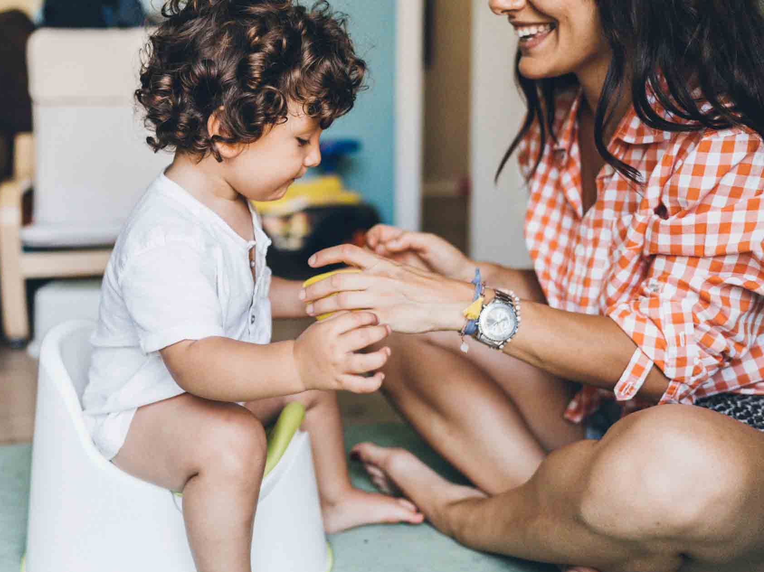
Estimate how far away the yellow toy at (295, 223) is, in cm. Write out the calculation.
Opposite edges: (272, 239), (358, 194)
Actual size ≈ 31.0 cm
Size in pixels = √((358 - 272)² + (239 - 194)²) = 97 px
Focal length ≈ 860 px
Distance = focal length × actual size / size in pixels = 860 × 31.0 / 97 = 274.8 cm
